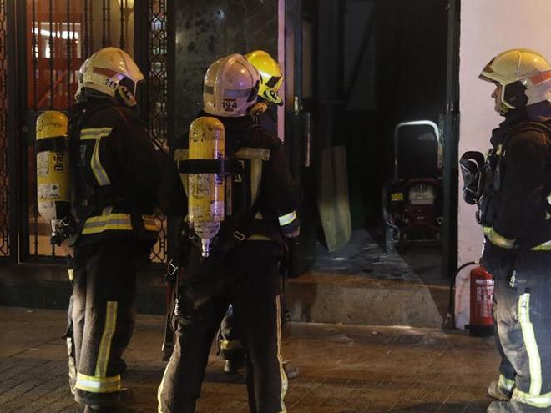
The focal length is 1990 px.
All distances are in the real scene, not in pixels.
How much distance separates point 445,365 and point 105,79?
3.77 m

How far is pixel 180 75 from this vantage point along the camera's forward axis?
678 inches

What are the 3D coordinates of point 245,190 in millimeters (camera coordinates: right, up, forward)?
(-156, 81, 10206)

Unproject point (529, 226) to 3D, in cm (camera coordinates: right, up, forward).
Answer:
(142, -11, 1116)

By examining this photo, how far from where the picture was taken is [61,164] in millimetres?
11618

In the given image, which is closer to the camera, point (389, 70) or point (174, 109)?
point (174, 109)

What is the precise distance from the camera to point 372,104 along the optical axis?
25.3m

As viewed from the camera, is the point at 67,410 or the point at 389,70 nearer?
the point at 67,410

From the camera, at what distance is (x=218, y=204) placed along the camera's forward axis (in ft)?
32.2

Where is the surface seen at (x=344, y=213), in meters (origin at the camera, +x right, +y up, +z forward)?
(0.69, -0.07, 20.09)

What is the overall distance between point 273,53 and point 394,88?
873cm

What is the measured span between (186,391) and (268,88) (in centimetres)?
350

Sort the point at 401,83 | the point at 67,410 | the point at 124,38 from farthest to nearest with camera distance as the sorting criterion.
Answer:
the point at 401,83 → the point at 124,38 → the point at 67,410

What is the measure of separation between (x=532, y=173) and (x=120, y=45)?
8.17m

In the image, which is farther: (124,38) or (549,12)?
(124,38)

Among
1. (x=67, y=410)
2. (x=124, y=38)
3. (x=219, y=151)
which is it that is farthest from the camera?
(x=124, y=38)

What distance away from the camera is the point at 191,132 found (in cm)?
987

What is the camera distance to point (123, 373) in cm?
1376

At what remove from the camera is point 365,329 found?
16.4 metres

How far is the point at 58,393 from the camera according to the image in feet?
42.3

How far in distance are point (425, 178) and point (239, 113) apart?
10634 mm

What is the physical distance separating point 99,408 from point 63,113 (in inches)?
70.8

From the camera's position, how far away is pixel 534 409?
36.6ft
